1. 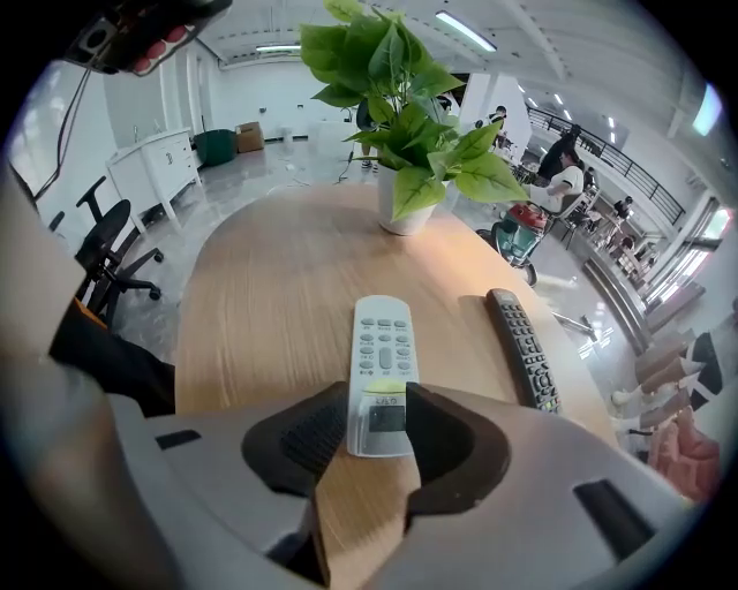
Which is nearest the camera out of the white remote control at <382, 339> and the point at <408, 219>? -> white remote control at <382, 339>
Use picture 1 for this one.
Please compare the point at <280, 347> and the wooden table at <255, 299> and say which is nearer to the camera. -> point at <280, 347>
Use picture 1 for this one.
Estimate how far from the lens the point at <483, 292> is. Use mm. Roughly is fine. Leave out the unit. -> 222
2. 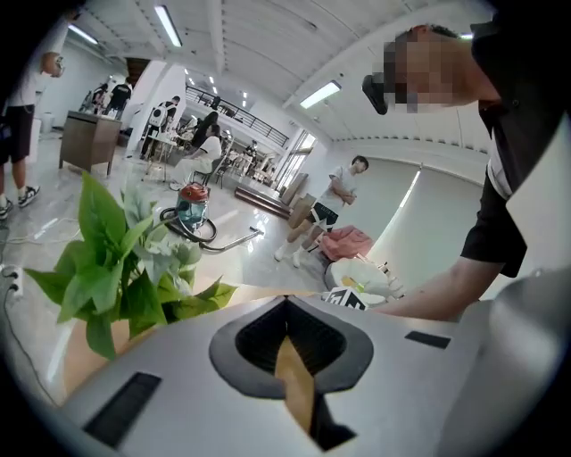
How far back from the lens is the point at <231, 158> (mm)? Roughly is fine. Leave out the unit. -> 5277
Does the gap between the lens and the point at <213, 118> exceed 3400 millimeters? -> No.
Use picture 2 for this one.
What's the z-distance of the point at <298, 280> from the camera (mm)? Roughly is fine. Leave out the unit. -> 1540
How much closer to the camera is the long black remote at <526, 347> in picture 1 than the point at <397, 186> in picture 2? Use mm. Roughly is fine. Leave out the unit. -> 1929
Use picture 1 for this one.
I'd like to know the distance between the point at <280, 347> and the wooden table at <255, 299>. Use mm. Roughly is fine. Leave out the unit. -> 66
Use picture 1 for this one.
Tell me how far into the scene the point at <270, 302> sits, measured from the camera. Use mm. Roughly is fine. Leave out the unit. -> 167
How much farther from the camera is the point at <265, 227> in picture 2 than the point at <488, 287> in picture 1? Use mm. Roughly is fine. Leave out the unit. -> 2304
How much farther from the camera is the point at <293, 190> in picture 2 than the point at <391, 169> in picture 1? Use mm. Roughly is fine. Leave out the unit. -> 4332
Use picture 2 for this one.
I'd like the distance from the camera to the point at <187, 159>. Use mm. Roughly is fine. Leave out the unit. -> 1687
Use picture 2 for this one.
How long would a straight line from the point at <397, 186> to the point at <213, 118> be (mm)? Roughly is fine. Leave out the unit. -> 3834
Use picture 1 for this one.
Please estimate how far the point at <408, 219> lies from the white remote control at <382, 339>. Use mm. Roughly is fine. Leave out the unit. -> 187
